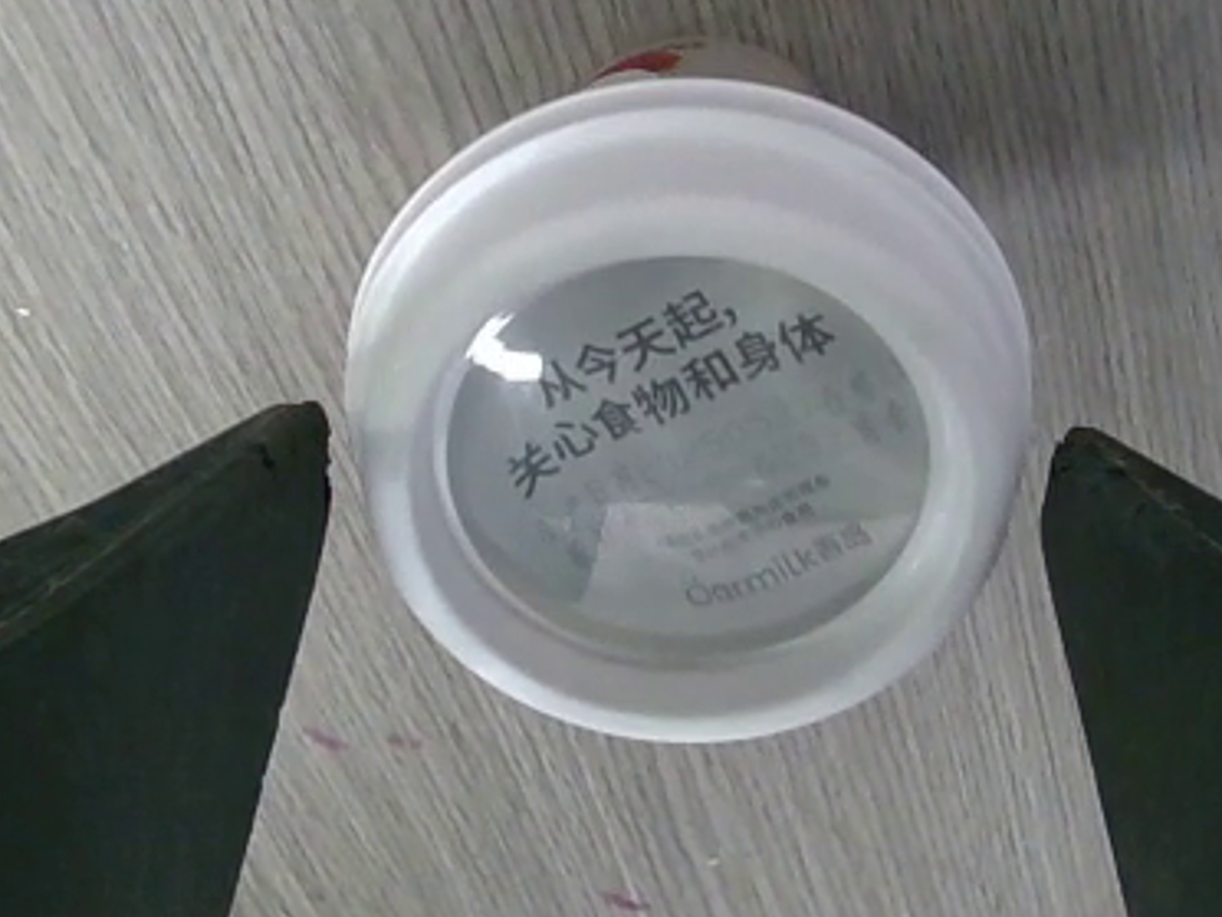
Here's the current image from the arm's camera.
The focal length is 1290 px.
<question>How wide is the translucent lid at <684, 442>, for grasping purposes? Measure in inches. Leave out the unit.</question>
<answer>2.0</answer>
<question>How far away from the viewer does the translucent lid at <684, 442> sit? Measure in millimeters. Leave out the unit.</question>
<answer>135</answer>
